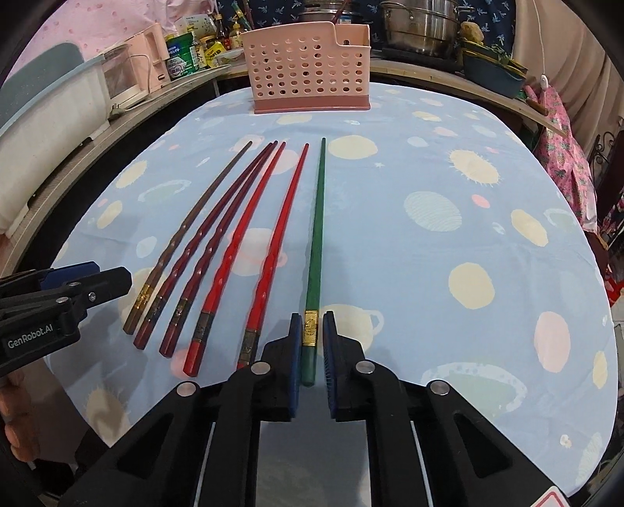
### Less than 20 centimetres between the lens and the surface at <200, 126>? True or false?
false

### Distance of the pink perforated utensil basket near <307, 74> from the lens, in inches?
approximately 10.7 inches

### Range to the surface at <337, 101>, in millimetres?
approximately 303 millimetres

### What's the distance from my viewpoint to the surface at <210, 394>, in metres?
approximately 0.065 metres

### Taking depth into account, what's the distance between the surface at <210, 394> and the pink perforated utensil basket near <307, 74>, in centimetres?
approximately 37.8 centimetres

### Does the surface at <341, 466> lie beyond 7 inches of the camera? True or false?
false

